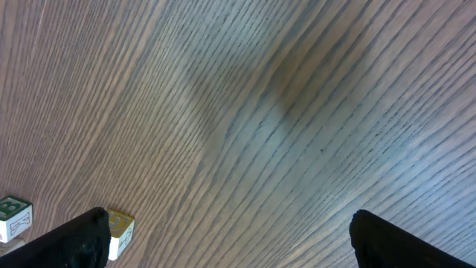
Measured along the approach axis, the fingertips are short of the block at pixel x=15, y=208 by 5in.
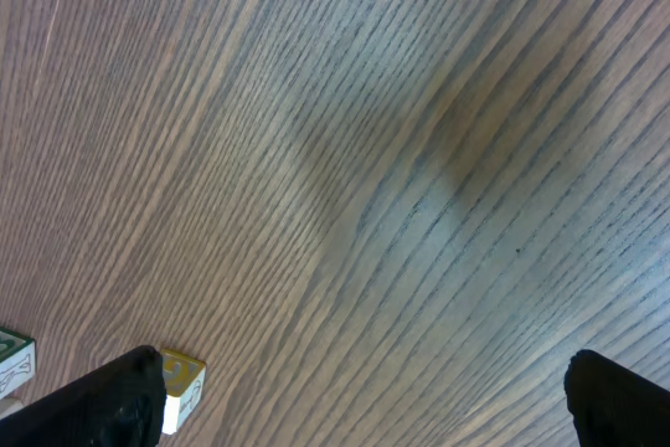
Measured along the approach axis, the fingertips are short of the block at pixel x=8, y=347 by 5in.
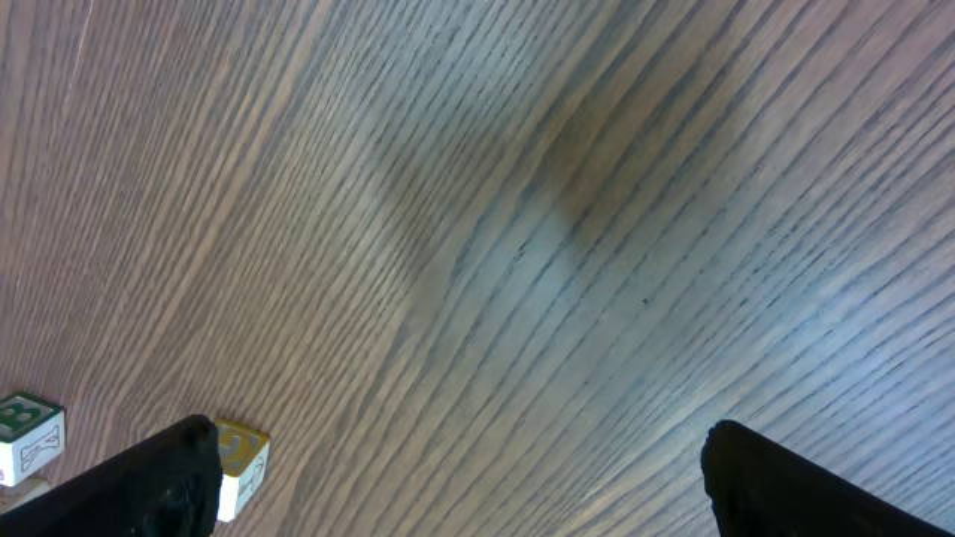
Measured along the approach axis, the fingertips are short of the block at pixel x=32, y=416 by 5in.
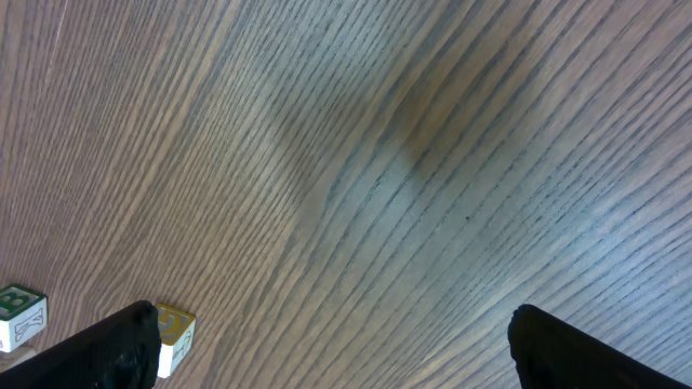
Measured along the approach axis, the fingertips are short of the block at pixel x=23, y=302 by 5in.
